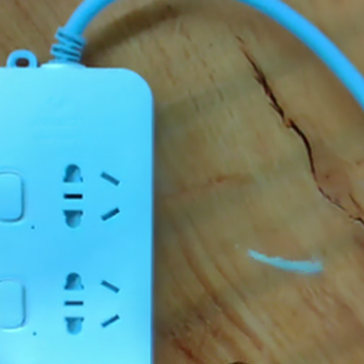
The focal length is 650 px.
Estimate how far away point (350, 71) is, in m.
0.259
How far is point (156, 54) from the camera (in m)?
0.272
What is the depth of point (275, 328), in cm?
28.5
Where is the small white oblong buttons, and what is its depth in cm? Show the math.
Location: (9, 199)
Opposite edges: (6, 172), (6, 221)
Span in the image = 221 - 172 = 49 px
True span ≈ 1.9 cm
Distance from the camera = focal length * true span / span in the image = 650 * 1.9 / 49 = 25.2 cm
